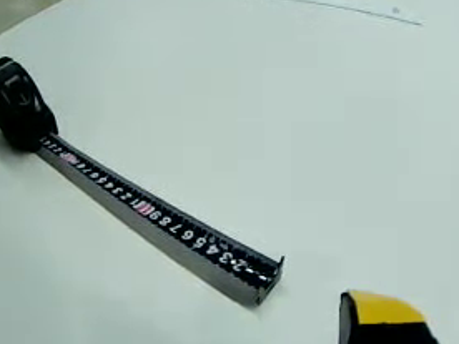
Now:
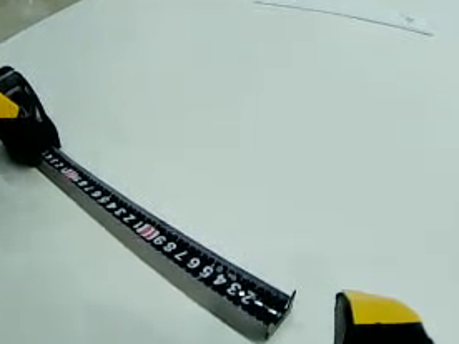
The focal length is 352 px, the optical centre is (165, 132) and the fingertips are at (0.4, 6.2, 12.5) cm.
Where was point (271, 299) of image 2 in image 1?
[261, 266]
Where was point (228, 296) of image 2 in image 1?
[221, 264]
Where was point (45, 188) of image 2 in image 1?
[44, 172]
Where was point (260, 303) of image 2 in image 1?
[251, 270]
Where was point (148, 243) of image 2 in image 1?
[145, 218]
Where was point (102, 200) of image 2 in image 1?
[99, 180]
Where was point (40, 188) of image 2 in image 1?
[39, 172]
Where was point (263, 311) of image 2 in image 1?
[254, 277]
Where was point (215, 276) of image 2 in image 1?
[208, 246]
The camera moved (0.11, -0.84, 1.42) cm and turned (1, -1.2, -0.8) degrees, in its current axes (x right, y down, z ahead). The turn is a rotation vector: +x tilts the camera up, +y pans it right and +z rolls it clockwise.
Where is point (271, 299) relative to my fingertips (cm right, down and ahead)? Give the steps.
Match in image 1: (261, 266)
Lens distortion: too large to triangulate
Depth: about 16.7 cm
Right of the camera: about 5.6 cm
Down from the camera: about 8.9 cm
From the fingertips = (right, down, depth) - fingertips = (5.6, 8.9, 16.7) - (0.4, 6.2, 12.5) = (5.2, 2.7, 4.2) cm
Would the fingertips close on that exact spot? no
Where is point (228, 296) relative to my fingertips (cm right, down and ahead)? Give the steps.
Match in image 1: (221, 264)
Lens distortion: too large to triangulate
Depth: about 17.7 cm
Right of the camera: about 3.5 cm
Down from the camera: about 9.1 cm
From the fingertips = (right, down, depth) - fingertips = (3.5, 9.1, 17.7) - (0.4, 6.2, 12.5) = (3.1, 2.9, 5.2) cm
Would the fingertips close on that exact spot? no
